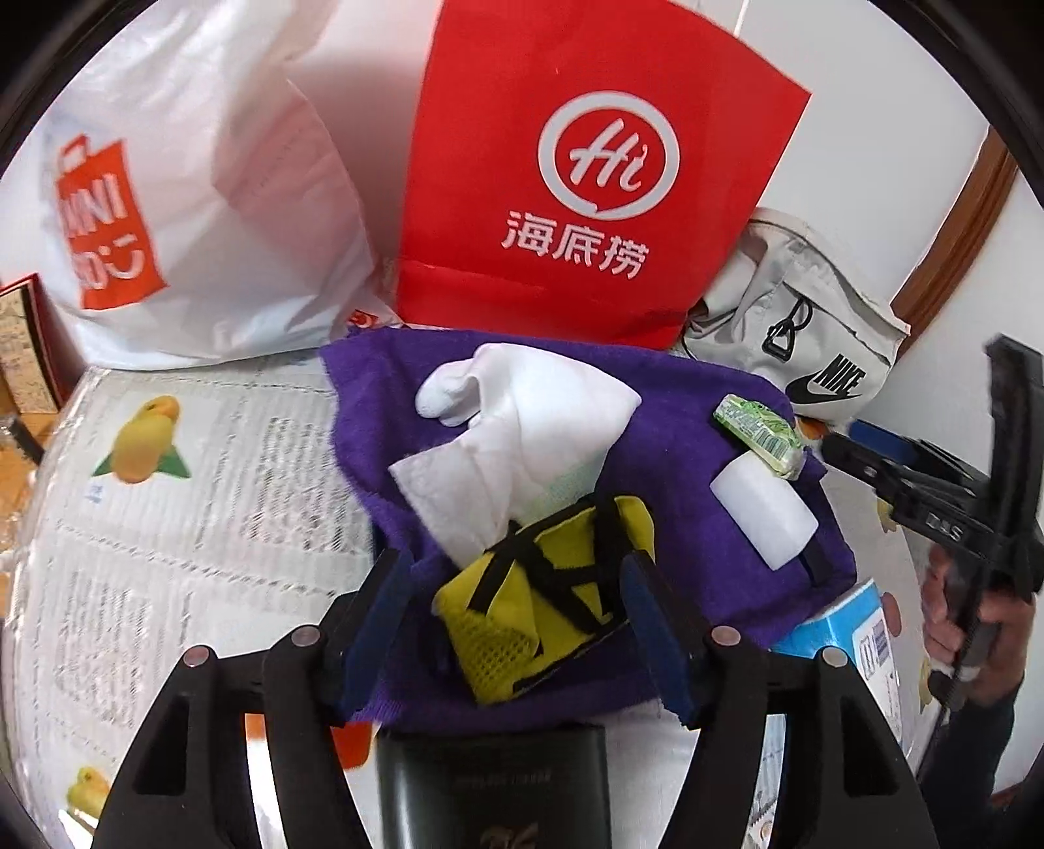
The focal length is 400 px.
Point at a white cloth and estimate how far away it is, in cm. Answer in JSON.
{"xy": [545, 416], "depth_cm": 18.0}
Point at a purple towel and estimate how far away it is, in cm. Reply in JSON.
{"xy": [669, 455], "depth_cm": 27.1}
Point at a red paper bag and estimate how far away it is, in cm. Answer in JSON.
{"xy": [596, 154], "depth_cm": 17.9}
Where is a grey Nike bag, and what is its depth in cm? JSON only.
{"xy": [788, 313], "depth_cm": 28.1}
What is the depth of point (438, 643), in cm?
15.2
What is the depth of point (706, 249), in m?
0.231
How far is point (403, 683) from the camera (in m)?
0.126
